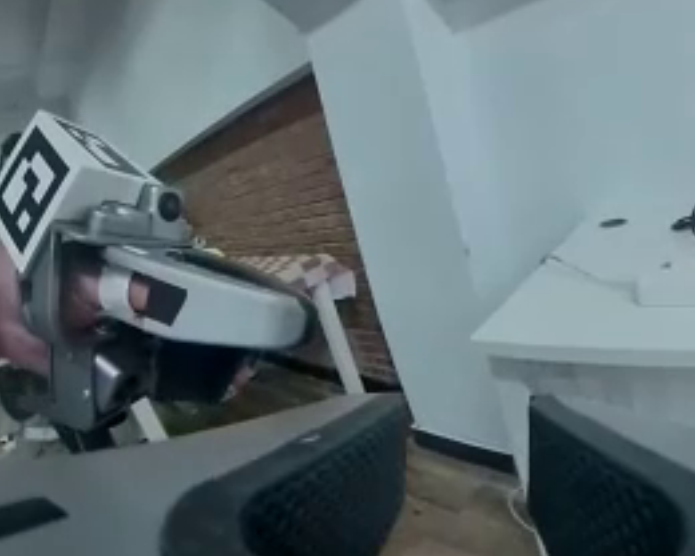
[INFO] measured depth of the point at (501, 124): 99.0 centimeters
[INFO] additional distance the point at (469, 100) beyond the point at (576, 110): 18.4 centimeters
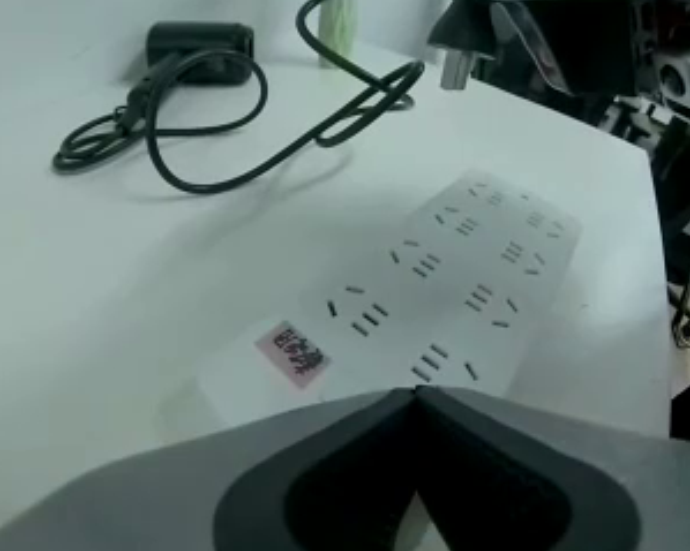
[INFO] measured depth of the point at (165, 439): 13.9 centimeters
